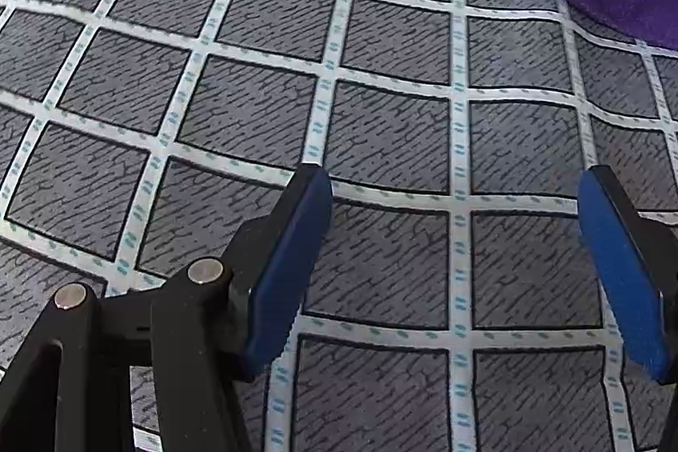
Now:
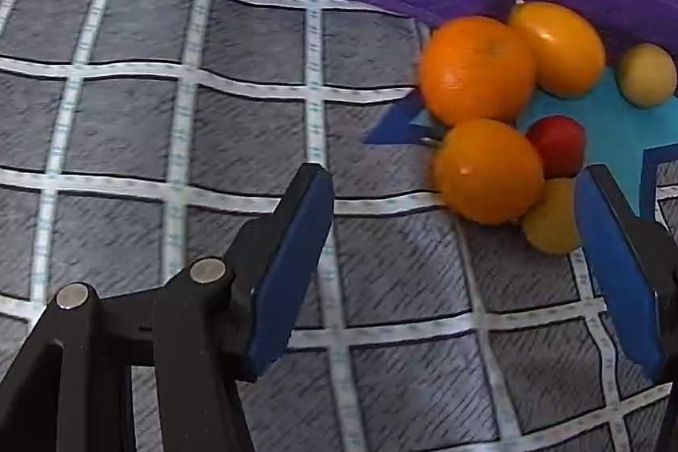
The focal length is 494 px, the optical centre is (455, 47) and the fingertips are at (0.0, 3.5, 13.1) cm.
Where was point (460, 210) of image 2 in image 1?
out of view
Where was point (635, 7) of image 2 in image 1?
out of view
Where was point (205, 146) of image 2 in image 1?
[604, 169]
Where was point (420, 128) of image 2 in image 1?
out of view
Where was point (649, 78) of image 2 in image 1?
out of view
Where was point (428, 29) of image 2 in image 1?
out of view
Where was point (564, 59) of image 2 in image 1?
out of view
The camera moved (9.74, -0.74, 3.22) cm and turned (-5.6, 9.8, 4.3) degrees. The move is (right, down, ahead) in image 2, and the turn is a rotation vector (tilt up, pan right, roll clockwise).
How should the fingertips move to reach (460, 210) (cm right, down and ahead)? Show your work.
In image 1: out of view, so can't triangulate
Estimated depth ≈ 13.5 cm
Right of the camera ≈ 0.1 cm
Down from the camera ≈ 4.6 cm
From the fingertips = (right, down, depth) - fingertips = (0.1, 4.6, 13.5) - (0.0, 3.5, 13.1) = (0.1, 1.1, 0.4) cm
Would closing now pinch that exact spot? maybe
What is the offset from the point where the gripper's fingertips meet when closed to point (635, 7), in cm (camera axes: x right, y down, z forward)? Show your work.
In image 1: out of view, so can't triangulate
Estimated depth ≈ 19.0 cm
Right of the camera ≈ 7.3 cm
Down from the camera ≈ -1.6 cm
From the fingertips = (right, down, depth) - fingertips = (7.3, -1.6, 19.0) - (0.0, 3.5, 13.1) = (7.3, -5.1, 5.9) cm
Would closing now pinch that exact spot? no
